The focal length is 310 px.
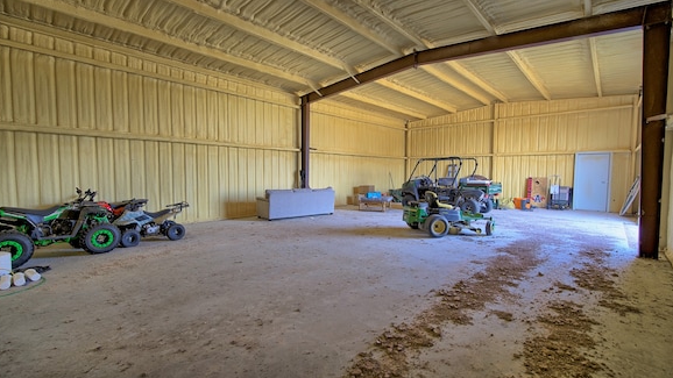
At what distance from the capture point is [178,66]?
806 cm

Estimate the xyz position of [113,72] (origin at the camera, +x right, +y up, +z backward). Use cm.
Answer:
(-511, 267, -710)

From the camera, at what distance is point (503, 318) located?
113 inches

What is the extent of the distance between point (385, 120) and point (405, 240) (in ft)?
33.6

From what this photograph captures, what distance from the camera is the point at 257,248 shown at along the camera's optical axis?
5.64 metres

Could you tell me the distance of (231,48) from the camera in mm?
7643

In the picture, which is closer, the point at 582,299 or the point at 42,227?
the point at 582,299

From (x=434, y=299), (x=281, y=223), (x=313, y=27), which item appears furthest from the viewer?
(x=281, y=223)

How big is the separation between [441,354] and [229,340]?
5.36ft

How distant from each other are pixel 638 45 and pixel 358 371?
9.92 m

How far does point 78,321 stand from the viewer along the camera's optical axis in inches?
110

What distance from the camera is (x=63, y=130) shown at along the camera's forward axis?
253 inches

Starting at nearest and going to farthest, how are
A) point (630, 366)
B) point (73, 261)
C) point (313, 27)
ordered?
1. point (630, 366)
2. point (73, 261)
3. point (313, 27)

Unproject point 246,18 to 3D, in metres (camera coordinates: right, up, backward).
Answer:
(-1.83, 3.47, -6.28)

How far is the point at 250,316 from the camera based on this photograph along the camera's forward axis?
289 centimetres

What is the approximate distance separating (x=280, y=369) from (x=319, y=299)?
1206 mm

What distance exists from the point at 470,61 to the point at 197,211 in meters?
8.94

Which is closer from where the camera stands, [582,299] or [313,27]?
[582,299]

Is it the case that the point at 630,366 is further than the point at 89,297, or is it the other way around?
the point at 89,297

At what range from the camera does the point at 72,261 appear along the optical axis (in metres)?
4.80

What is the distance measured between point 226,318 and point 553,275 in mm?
4112

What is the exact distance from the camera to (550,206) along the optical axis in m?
12.4

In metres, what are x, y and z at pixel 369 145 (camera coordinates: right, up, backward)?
(1.58, 2.05, -14.71)
